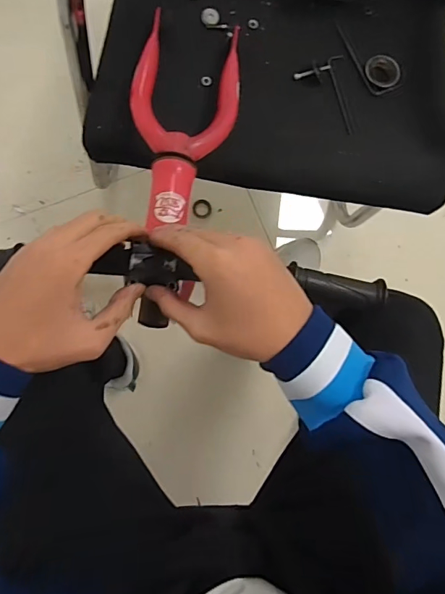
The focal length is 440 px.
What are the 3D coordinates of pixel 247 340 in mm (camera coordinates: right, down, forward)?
(16, 27, 315)

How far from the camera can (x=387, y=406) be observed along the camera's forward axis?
295 mm

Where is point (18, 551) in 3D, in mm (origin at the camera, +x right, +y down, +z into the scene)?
(-184, 222, 438)

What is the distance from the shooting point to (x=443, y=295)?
3.555ft

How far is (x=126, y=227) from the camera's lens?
33.4cm

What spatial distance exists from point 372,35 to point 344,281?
0.382m

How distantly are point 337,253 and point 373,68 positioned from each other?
21.25 inches

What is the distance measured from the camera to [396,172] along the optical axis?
571mm

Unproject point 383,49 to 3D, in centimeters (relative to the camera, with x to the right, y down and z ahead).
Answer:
(21.5, -33.2, 55.4)

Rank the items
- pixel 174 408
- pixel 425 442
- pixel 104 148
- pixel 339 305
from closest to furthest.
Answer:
pixel 425 442 → pixel 339 305 → pixel 104 148 → pixel 174 408

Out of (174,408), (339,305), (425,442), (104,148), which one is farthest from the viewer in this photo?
(174,408)

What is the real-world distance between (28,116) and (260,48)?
0.597 m

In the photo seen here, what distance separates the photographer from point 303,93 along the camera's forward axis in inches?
21.33

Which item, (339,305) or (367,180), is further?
(367,180)

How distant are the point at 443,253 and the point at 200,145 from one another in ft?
2.720

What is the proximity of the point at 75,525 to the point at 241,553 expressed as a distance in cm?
18.0

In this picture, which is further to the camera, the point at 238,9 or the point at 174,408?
the point at 174,408

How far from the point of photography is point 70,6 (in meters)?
0.396

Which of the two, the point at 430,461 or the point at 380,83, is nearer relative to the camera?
the point at 430,461

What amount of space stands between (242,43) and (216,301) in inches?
15.81

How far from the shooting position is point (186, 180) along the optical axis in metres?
0.444

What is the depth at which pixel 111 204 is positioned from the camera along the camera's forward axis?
3.053 ft

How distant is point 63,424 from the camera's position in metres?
0.456
